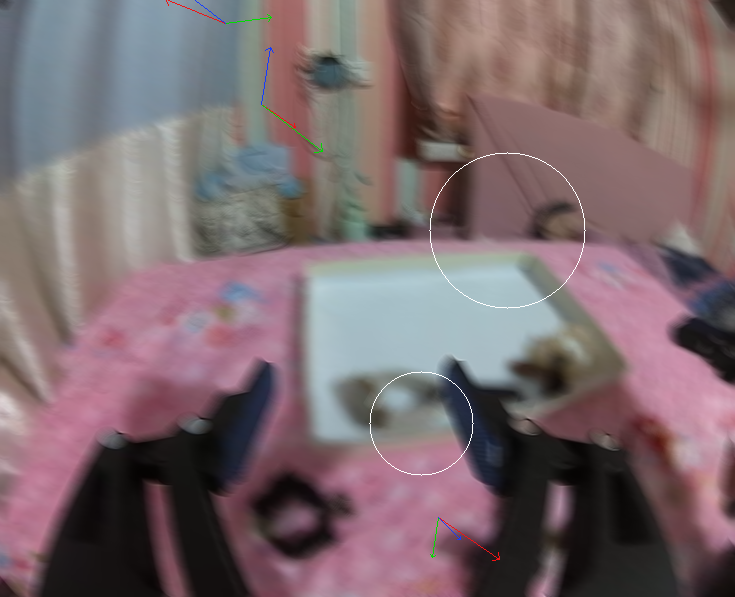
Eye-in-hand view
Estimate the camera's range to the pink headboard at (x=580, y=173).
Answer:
Somewhere near 950 millimetres.
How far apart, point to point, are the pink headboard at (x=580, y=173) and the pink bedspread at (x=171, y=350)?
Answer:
Roughly 1408 millimetres.
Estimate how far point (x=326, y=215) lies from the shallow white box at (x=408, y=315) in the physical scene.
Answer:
847 millimetres
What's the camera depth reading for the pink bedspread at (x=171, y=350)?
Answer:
278 millimetres.
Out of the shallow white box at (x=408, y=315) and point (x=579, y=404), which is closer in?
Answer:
That's point (x=579, y=404).
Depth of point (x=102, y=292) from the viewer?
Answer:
355 millimetres from the camera.
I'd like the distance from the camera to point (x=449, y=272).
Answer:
I'd say 409 millimetres.
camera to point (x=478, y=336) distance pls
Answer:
321 millimetres from the camera.
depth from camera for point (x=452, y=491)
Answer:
Roughly 189 millimetres from the viewpoint.
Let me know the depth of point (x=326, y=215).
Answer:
Approximately 1101 millimetres.
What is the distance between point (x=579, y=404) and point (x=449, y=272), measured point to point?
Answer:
Close to 245 millimetres.
